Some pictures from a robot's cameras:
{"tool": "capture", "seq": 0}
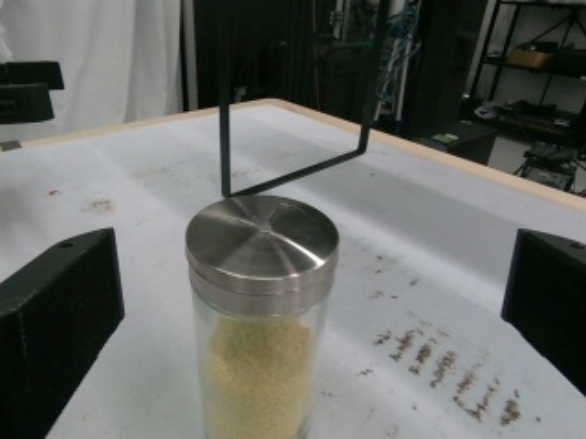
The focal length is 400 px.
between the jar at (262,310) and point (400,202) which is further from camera point (400,202)
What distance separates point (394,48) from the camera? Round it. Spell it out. two hundred seventeen centimetres
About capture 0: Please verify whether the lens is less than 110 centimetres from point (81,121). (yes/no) no
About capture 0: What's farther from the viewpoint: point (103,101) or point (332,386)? point (103,101)
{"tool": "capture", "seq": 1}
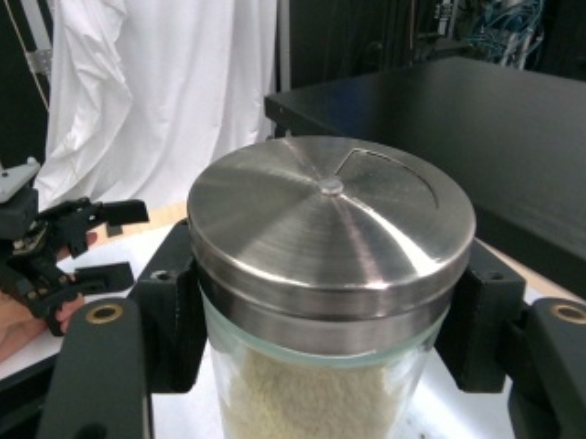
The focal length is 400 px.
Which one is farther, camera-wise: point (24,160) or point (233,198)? point (24,160)
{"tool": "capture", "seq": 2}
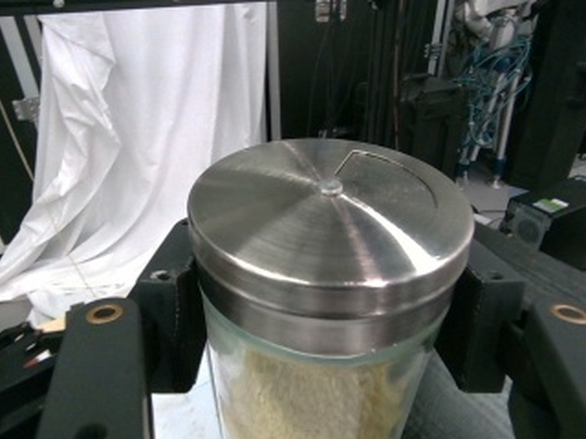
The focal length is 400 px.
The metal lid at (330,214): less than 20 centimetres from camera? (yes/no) yes
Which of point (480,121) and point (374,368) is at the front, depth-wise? point (374,368)
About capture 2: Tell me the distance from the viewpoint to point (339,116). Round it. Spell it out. two hundred three centimetres
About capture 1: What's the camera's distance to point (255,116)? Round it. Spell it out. one hundred seventy-nine centimetres
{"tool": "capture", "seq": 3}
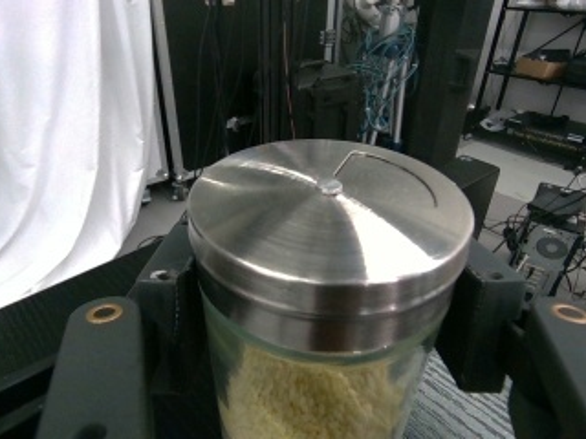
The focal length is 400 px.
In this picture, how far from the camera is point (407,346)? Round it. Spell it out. seven centimetres
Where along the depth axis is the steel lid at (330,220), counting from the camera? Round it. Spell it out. seven centimetres
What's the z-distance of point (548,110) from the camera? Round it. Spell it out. two hundred seventy-one centimetres
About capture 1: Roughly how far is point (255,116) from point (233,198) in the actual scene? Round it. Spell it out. one hundred seventy-eight centimetres
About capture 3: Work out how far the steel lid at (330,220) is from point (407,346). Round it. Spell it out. three centimetres
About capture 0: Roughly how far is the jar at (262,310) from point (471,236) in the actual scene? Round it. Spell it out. twenty-six centimetres
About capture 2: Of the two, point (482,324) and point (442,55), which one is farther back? point (442,55)
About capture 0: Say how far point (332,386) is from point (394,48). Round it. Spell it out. two hundred twenty-eight centimetres
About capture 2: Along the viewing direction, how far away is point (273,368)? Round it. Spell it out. seven centimetres
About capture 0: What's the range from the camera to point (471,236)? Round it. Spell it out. thirty-three centimetres
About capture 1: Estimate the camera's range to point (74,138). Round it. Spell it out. one hundred forty-seven centimetres
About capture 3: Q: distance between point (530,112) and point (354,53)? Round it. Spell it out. one hundred thirty-one centimetres
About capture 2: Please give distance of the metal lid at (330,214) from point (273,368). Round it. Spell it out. three centimetres
